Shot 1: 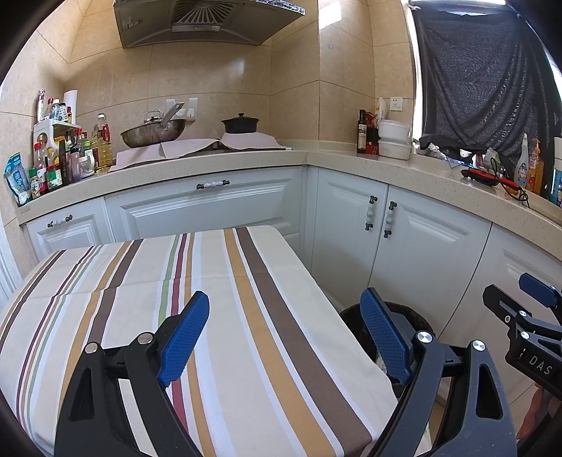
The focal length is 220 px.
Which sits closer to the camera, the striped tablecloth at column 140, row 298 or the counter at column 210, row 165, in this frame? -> The striped tablecloth.
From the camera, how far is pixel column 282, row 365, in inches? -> 8.2 inches.
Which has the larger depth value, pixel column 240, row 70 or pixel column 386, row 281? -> Pixel column 240, row 70.
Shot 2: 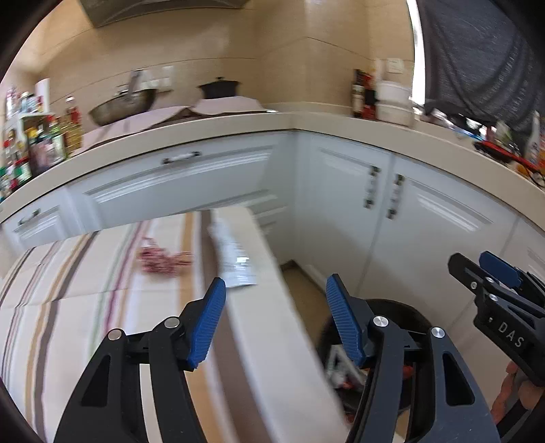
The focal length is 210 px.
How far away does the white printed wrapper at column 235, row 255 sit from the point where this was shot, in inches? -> 10.2 inches.
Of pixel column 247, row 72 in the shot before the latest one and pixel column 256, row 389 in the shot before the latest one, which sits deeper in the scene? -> Pixel column 247, row 72 in the shot before the latest one.
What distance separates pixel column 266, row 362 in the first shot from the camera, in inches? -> 8.3 inches.
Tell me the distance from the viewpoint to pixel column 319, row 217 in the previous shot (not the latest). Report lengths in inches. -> 36.2 inches.
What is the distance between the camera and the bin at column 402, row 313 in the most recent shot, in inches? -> 15.2 inches.
